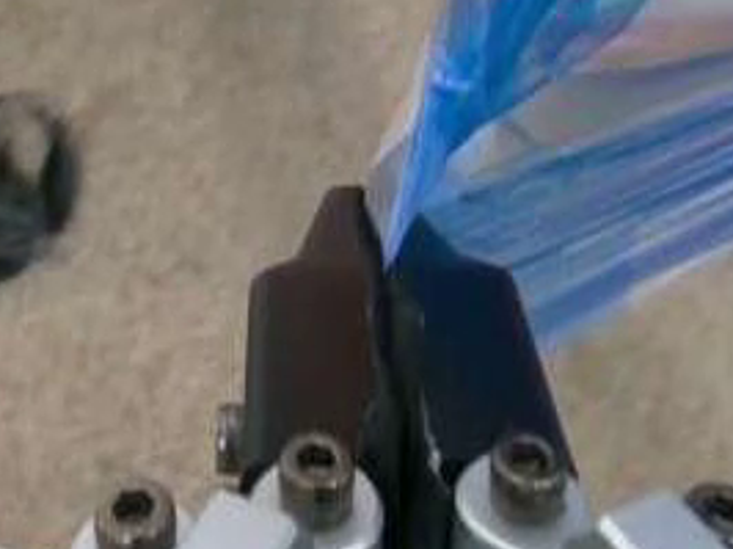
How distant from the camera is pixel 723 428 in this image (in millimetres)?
436

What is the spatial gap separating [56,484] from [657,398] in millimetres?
272

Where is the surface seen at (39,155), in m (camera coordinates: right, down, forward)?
(-0.147, -0.040, 0.391)

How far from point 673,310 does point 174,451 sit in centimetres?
25.7

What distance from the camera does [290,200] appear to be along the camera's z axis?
0.424 meters

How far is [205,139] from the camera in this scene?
0.425m

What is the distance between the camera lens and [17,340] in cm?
34.9

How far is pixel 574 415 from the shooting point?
1.356 ft

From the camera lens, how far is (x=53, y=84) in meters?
0.412

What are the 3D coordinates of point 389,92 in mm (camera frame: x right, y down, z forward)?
(12, -73, 478)

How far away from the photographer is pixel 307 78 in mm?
464

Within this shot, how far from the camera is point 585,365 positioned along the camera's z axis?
42.9 cm

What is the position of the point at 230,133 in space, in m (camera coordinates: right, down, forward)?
(-0.067, -0.052, 0.432)

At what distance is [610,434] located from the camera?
16.29 inches
